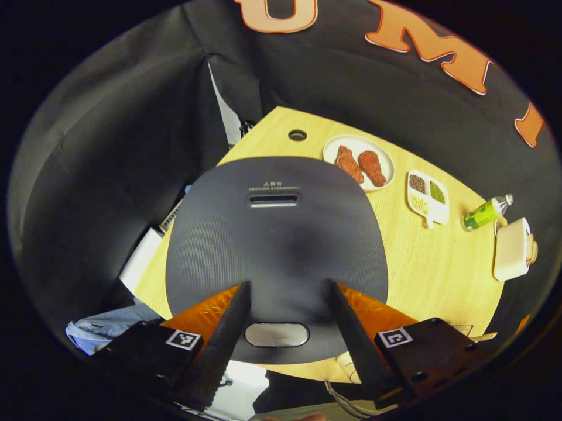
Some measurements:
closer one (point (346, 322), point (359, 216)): point (346, 322)
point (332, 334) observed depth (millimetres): 128
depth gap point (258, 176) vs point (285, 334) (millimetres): 84
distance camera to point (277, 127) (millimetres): 502
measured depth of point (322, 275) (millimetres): 161
